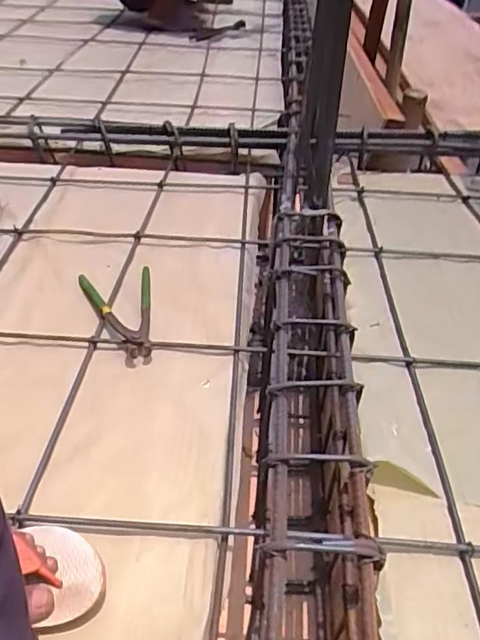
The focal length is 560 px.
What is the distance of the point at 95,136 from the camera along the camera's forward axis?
1.204 meters

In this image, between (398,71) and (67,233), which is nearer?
(67,233)

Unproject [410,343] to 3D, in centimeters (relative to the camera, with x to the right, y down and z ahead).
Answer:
(21.2, 3.2, 72.8)

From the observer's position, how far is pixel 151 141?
46.96 inches

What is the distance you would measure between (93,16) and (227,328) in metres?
1.775

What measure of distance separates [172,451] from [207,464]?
0.145 feet

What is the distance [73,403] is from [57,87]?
1.192 metres

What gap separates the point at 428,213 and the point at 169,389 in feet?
2.006

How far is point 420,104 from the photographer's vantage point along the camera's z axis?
1.357 metres

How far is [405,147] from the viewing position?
3.732ft

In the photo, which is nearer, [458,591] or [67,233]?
[458,591]

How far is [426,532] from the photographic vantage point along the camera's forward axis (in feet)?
1.717

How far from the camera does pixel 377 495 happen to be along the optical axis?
1.818 feet

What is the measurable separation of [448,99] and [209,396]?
152.8 centimetres

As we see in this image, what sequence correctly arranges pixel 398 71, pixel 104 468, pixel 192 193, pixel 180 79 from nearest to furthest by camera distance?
pixel 104 468, pixel 192 193, pixel 180 79, pixel 398 71

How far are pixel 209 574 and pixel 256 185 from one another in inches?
31.49

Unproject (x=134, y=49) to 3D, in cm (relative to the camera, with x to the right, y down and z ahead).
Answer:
(-33.6, -83.5, 185.4)

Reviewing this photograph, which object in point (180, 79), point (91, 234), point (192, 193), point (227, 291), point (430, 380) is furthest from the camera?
point (180, 79)

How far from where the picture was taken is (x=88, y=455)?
589 millimetres

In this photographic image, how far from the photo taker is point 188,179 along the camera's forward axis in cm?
111.3

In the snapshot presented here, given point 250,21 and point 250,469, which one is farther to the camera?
point 250,21

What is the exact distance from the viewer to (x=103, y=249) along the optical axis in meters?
0.915

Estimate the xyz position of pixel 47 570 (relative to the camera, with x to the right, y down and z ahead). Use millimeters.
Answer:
(-163, 213, 444)
